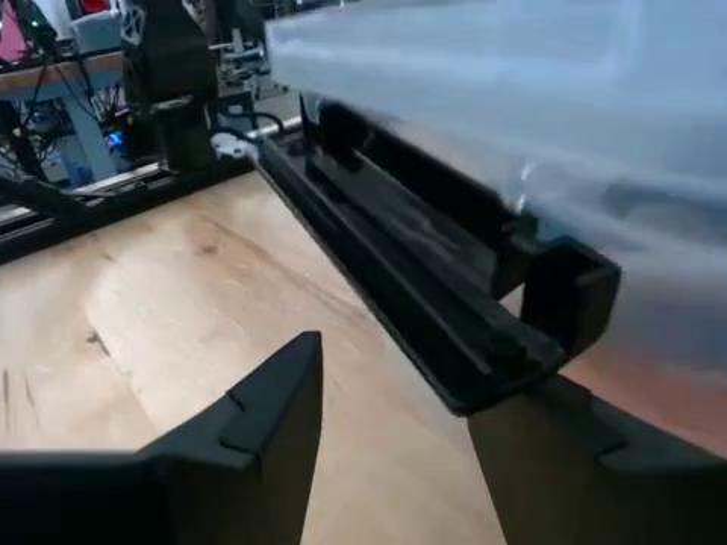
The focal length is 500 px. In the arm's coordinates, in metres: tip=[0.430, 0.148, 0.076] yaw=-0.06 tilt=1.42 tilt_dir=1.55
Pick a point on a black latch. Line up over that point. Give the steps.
Black latch: at (443, 295)
Going straight down, the gripper lands at: (398, 353)
Error right in the image ≈ 0.011 m
Error up in the image ≈ -0.012 m (measured in the arm's xy plane; from this camera angle, the point appears above the landing spot)
Image right, in the arm's axes = (cos(yaw), sin(yaw)) = (cos(-0.06), sin(-0.06)) = (0.998, -0.060)
Image up, in the arm's axes = (-sin(yaw), cos(yaw)) = (0.060, 0.998)
Move = error right × image right + error up × image up = 0.011 × (0.998, -0.060) + (-0.012) × (0.060, 0.998) = (0.010, -0.013) m
Target = tip + move = (0.430, 0.148) + (0.010, -0.013) = (0.440, 0.135) m
Distance to move = √(0.010² + (-0.013)²) = 0.016 m
Lined up to begin with (within 0.02 m)? 0.016 < 0.02, so yes
